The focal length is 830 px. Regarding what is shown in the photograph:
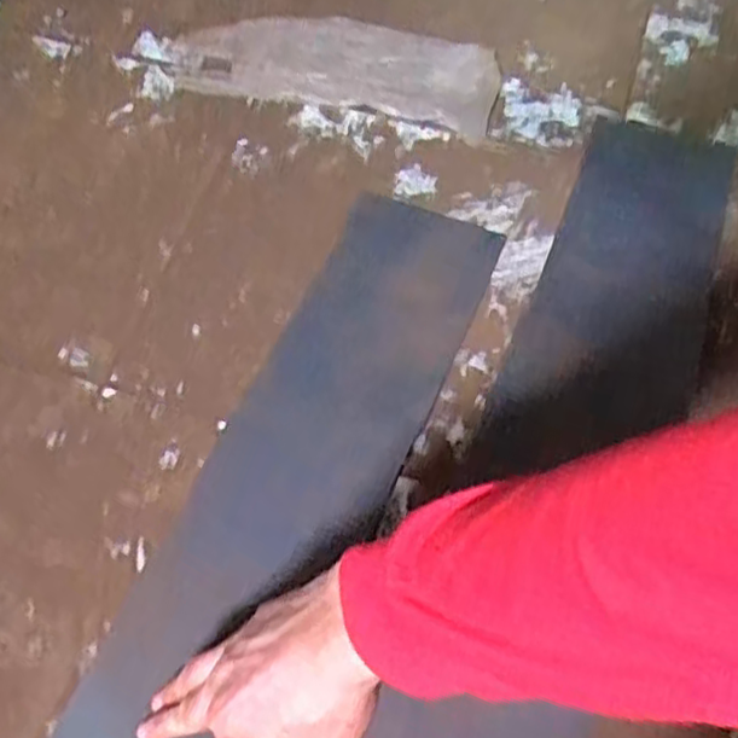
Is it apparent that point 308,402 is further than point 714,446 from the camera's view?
Yes

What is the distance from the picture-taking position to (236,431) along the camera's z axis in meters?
0.553

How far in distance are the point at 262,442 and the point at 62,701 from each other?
191 mm

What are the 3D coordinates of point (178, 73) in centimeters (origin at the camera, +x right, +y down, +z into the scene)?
(-16.4, -25.5, 71.1)

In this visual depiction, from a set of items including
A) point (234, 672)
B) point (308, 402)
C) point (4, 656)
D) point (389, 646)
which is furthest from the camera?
point (308, 402)

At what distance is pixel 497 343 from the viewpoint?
589 millimetres

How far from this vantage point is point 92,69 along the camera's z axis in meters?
0.719

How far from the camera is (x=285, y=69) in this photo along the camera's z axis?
691mm

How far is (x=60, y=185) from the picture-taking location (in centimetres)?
64.2

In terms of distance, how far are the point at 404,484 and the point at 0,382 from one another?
0.945 ft

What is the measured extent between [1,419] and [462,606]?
38.1 centimetres

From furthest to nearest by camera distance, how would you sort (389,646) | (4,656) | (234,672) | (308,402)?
1. (308,402)
2. (4,656)
3. (234,672)
4. (389,646)

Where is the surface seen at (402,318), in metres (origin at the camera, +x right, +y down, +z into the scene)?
(0.024, -0.036, 0.589)

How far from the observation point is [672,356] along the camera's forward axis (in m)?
0.588

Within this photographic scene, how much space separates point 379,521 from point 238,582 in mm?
94

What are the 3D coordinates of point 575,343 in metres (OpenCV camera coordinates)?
(0.145, -0.018, 0.584)

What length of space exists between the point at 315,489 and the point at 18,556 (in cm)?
18.8

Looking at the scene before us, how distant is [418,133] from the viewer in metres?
0.681

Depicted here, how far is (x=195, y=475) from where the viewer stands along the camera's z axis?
540mm

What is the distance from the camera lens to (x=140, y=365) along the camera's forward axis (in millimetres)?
574

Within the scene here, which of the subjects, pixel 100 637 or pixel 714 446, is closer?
pixel 714 446

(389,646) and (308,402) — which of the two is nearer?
(389,646)

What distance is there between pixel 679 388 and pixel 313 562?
28.3cm
